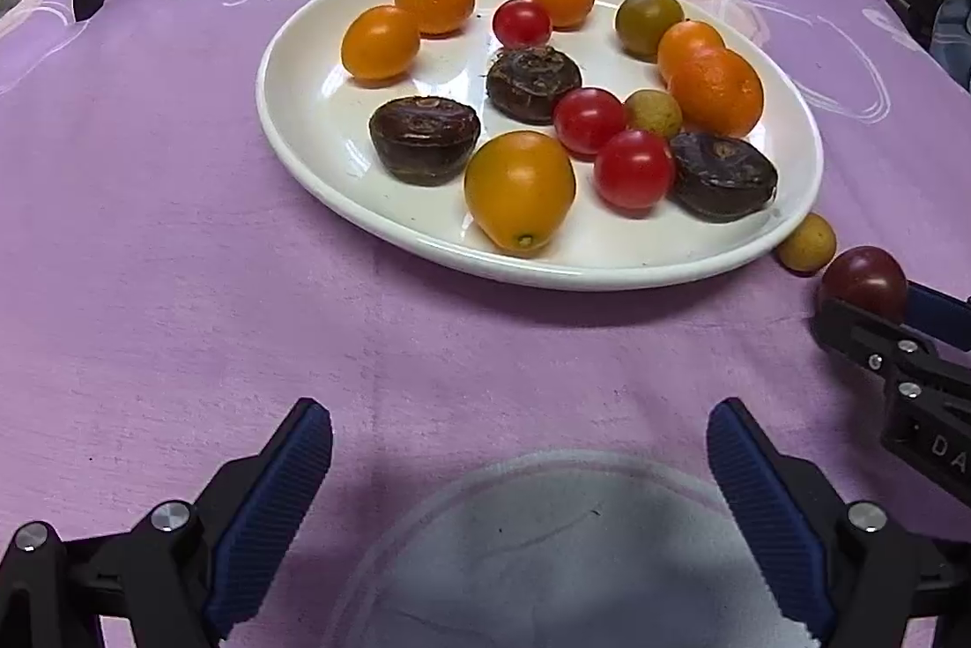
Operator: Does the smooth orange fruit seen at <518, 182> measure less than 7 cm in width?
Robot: Yes.
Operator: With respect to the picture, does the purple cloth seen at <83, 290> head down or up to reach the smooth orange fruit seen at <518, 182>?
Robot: Up.
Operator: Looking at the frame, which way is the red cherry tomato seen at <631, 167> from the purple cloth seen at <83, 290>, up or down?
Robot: Up.
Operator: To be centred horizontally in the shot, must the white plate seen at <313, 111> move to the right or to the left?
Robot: Right.
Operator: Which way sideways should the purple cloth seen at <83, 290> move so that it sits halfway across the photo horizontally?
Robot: Right.
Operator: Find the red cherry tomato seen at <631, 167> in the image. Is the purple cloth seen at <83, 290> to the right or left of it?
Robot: Left.
